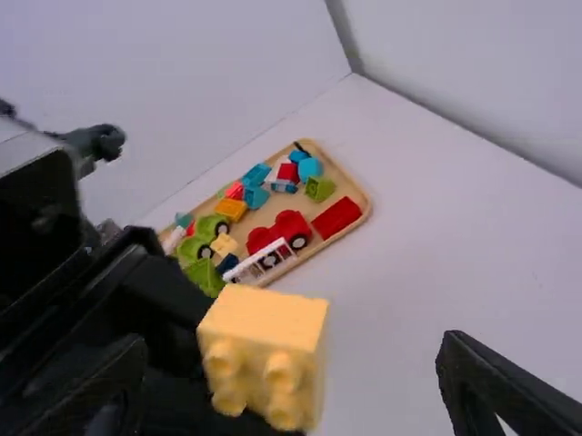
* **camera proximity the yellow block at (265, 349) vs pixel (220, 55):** yellow block at (265, 349)
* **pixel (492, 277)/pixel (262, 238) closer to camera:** pixel (492, 277)
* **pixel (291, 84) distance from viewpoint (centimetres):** 75
